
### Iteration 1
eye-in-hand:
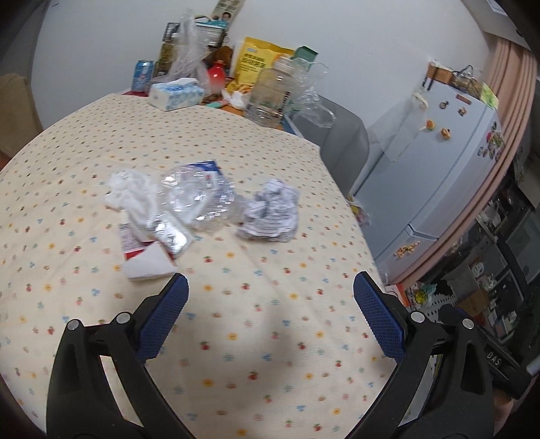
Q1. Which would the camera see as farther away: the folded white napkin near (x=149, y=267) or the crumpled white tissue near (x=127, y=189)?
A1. the crumpled white tissue

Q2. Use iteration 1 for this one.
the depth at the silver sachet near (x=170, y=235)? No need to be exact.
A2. 19 centimetres


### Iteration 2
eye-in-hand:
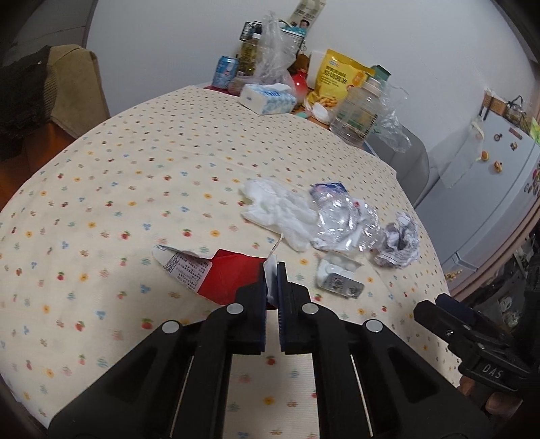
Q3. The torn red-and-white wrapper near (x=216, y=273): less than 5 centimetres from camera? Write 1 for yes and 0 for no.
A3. 0

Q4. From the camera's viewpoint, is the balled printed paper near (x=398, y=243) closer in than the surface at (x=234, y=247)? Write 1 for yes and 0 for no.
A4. 0

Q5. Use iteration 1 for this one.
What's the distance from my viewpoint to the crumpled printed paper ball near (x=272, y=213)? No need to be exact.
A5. 22 centimetres

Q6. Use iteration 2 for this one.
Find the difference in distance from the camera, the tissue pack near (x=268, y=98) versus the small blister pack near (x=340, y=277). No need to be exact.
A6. 26 centimetres

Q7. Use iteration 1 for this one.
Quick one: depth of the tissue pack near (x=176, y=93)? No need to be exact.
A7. 41 centimetres

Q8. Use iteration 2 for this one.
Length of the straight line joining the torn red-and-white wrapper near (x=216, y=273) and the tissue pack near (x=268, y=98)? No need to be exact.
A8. 44 centimetres

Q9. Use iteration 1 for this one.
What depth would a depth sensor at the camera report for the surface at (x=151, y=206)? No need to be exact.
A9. 19 centimetres

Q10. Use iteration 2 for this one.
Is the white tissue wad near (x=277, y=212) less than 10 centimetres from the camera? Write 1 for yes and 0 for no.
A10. 0

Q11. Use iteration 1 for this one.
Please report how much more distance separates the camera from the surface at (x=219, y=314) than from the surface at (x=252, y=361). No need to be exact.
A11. 2 centimetres

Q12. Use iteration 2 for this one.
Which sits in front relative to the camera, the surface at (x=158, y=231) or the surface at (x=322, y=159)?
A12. the surface at (x=158, y=231)

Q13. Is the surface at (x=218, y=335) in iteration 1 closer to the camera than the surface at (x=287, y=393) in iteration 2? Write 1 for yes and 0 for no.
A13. 0

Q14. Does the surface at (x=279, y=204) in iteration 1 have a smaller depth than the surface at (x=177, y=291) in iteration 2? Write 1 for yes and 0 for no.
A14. 0

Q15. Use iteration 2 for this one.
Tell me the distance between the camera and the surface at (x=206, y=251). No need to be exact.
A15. 17 centimetres

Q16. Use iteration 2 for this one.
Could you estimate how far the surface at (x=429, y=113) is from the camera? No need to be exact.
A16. 81 centimetres

